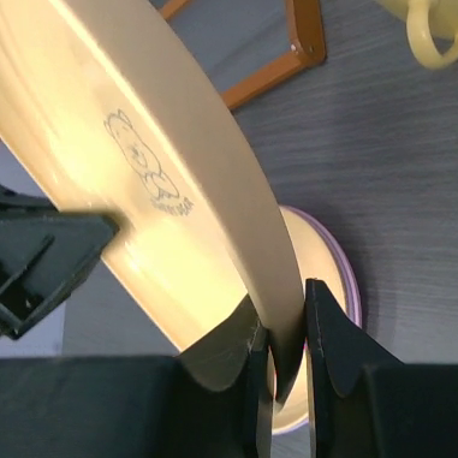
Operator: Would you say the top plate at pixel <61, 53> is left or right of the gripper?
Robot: left
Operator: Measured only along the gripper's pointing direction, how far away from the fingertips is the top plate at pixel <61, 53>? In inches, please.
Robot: 2.6 in
